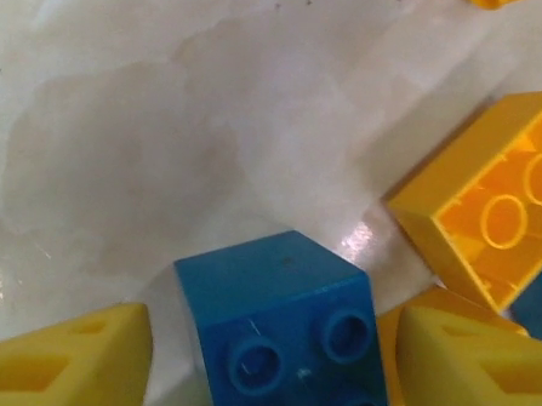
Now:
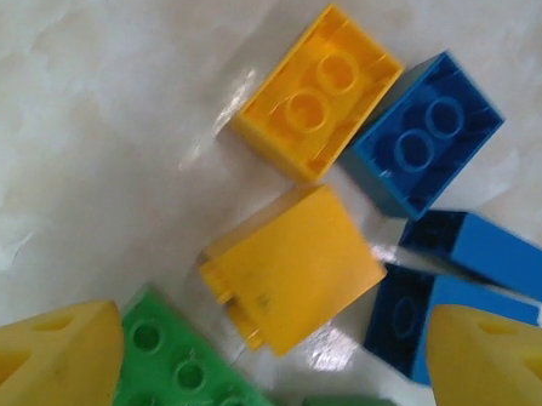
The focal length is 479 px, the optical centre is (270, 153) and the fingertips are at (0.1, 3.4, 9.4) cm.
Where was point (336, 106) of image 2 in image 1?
[532, 217]
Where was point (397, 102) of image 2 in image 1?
out of view
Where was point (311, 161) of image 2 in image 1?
[491, 281]
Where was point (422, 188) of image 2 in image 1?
out of view
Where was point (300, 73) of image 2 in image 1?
[505, 172]
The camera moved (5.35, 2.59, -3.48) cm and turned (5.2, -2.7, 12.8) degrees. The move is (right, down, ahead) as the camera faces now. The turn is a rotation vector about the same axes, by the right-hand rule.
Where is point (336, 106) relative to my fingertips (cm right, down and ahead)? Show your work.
In image 1: (532, 217)
Lens distortion: small
Corrected for the turn = (532, 217) rotated by (-5.2, 2.7, -12.8) degrees = (578, 199)
Disparity in x = 578 - 336 = 242 px
Pixels from centre = 578 - 270 = 308 px
Depth = (focal length * move right - pixels from centre * move ahead) / disparity = (479 * 5.35 - 308 * (-3.48)) / 242 = (2562.65 - (-1071.84)) / 242 = 3634.49 / 242 = 15.0 cm
Right of the camera = (x - centre x) * depth / focal length = (336 - 270) * 15.0 / 479 = 2.1 cm
Down from the camera = (y - centre y) * depth / focal length = (106 - 153) * 15.0 / 479 = -1.5 cm
Offset = (right, down, depth) - fingertips = (2.1, -1.5, 15.0) - (0.1, 3.4, 9.4) = (2.0, -4.9, 5.6) cm
Between the fingers? no
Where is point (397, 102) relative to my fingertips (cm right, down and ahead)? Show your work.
In image 1: out of view, so can't triangulate
Estimated depth: about 14.9 cm
Right of the camera = (x - centre x) * depth / focal length = (397 - 270) * 14.9 / 479 = 4.0 cm
Down from the camera = (y - centre y) * depth / focal length = (102 - 153) * 14.9 / 479 = -1.6 cm
Offset = (right, down, depth) - fingertips = (4.0, -1.6, 14.9) - (0.1, 3.4, 9.4) = (3.9, -5.0, 5.5) cm
Between the fingers? no
